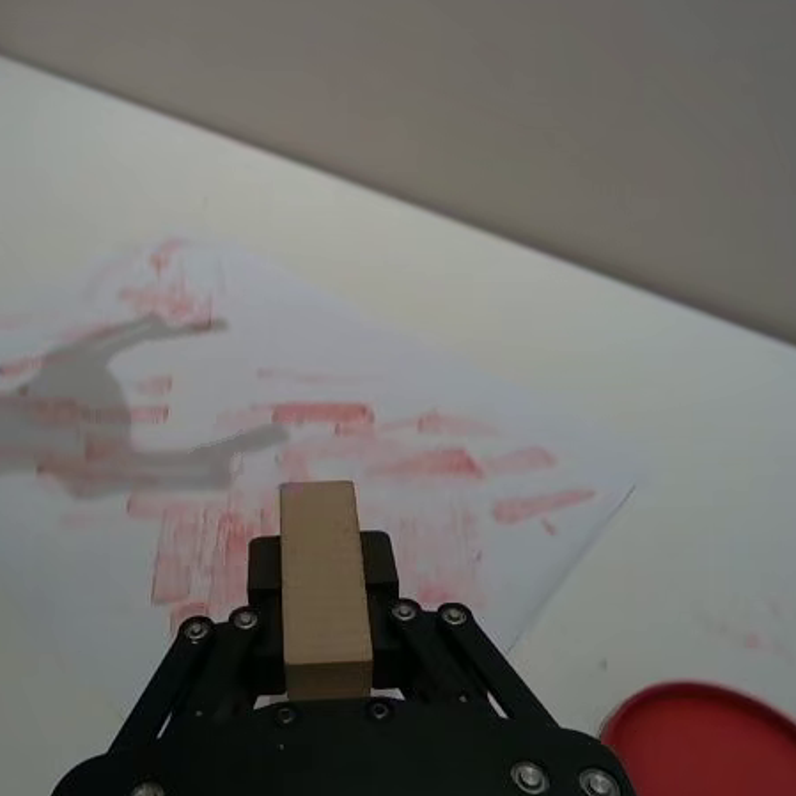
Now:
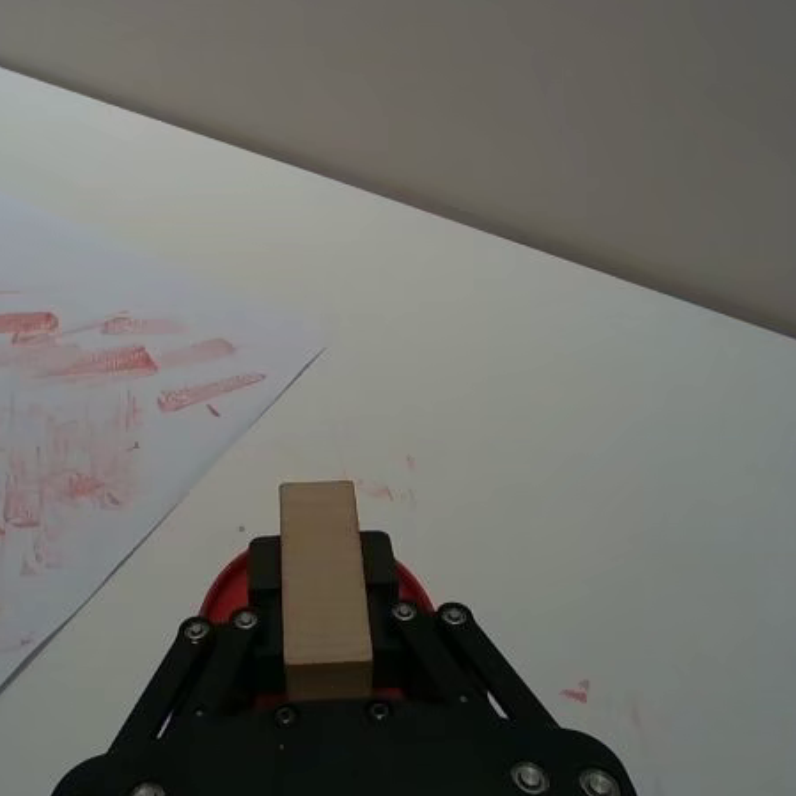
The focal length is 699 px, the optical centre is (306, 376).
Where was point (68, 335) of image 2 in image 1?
[386, 431]
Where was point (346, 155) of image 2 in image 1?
[627, 257]
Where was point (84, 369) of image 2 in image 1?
[410, 468]
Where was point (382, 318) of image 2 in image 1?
[703, 439]
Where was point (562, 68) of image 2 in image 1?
out of view
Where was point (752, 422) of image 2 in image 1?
out of view
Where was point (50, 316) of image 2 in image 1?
[366, 409]
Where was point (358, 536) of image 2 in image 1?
on the gripper
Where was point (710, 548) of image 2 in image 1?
out of view
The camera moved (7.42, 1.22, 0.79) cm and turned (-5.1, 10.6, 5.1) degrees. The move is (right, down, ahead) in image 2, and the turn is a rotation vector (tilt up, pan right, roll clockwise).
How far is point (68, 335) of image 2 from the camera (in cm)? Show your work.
Same point in image 1: (386, 431)
Lens distortion: small
Corrected for the turn = (386, 431) rotated by (5.1, -10.6, -5.1) degrees = (258, 367)
Shift in x = 258 - 68 = 190 px
Pixels from centre = 258 - 306 = -48 px
Depth = (focal length · move right - pixels from centre · move ahead) / shift = (699 · 7.42 - (-48) · 0.79) / 190 = (5186.58 - (-37.92)) / 190 = 5224.5 / 190 = 27.5 cm
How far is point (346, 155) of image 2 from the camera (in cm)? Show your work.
Same point in image 1: (627, 257)
Lens distortion: small
Corrected for the turn = (627, 257) rotated by (5.1, -10.6, -5.1) degrees = (472, 180)
Shift in x = 472 - 346 = 126 px
Pixels from centre = 472 - 306 = 166 px
Depth = (focal length · move right - pixels from centre · move ahead) / shift = (699 · 7.42 - 166 · 0.79) / 126 = (5186.58 - 131.14) / 126 = 5055.44 / 126 = 40.1 cm
